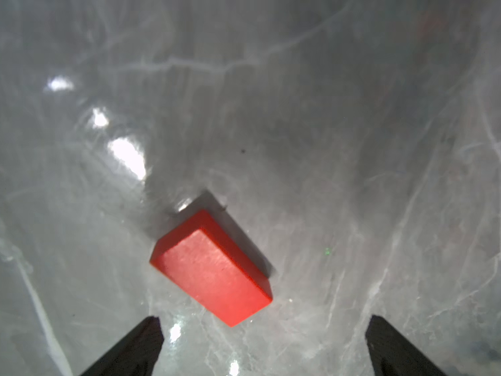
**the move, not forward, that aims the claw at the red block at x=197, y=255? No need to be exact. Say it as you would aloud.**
left: three centimetres, then up: two centimetres

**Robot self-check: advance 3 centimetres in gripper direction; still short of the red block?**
no

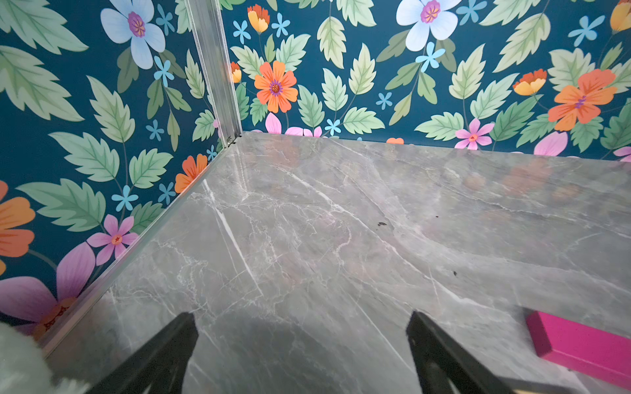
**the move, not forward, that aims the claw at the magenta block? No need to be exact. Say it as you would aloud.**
right: eighteen centimetres, then down: seven centimetres

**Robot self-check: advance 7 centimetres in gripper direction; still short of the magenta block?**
no

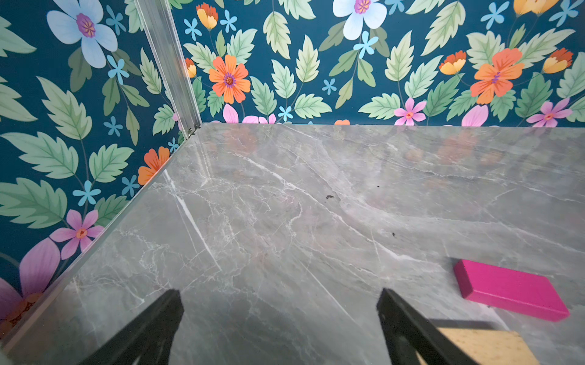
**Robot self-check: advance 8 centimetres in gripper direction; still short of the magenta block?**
no

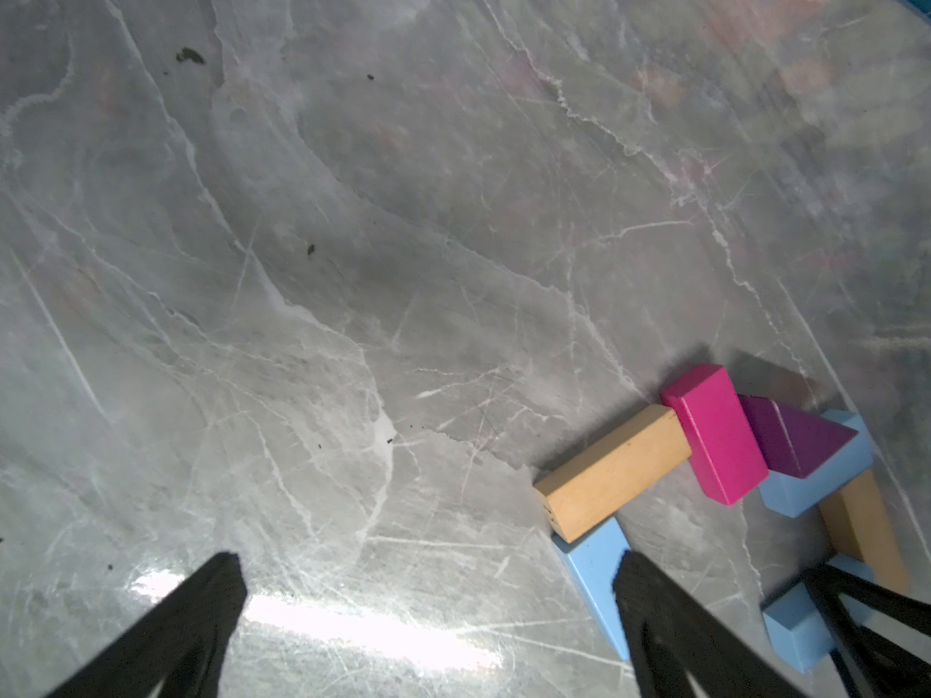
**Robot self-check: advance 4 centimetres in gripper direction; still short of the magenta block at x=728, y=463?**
yes

